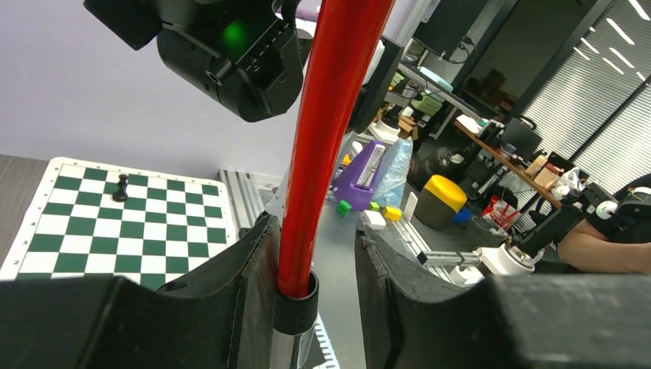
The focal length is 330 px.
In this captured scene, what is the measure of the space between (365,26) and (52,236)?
636 mm

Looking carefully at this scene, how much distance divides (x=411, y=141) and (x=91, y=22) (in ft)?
2.701

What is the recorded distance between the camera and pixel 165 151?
758 millimetres

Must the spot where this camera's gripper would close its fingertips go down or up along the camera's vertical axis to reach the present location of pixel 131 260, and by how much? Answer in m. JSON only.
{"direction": "down", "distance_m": 0.106}

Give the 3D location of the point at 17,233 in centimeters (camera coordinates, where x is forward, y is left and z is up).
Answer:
(49.5, 46.4, -7.2)

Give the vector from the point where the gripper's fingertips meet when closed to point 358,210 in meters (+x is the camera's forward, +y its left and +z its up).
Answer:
(0.831, -0.099, -0.055)

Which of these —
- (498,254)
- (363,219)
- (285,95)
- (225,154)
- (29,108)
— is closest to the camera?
(285,95)

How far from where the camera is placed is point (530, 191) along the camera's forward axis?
12.013 feet

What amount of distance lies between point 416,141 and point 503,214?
4.691ft

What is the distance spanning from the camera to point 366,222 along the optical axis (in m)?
0.932

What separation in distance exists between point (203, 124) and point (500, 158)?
2.460 m

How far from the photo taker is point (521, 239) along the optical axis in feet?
3.285

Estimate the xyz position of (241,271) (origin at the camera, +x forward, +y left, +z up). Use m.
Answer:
(0.084, 0.021, -0.022)

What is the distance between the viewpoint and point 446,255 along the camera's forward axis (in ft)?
3.142

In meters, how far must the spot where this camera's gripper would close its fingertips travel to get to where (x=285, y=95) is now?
0.093

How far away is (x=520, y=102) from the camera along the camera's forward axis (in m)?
4.085

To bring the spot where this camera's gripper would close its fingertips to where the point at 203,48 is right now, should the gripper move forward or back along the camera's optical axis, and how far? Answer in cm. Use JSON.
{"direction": "forward", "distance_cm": 2.9}

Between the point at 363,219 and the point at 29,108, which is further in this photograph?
the point at 363,219

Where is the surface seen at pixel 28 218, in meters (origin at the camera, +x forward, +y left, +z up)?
(0.521, 0.471, -0.053)

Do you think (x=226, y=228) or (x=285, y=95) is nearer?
(x=285, y=95)

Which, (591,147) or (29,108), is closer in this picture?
(29,108)

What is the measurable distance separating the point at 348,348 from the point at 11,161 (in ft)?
2.275

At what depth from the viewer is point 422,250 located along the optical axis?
0.964 meters

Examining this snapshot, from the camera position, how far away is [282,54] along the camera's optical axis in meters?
0.181

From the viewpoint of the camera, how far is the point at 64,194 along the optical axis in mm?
584

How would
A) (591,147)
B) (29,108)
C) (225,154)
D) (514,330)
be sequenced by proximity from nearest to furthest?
(514,330)
(29,108)
(225,154)
(591,147)

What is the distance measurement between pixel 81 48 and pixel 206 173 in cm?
35.8
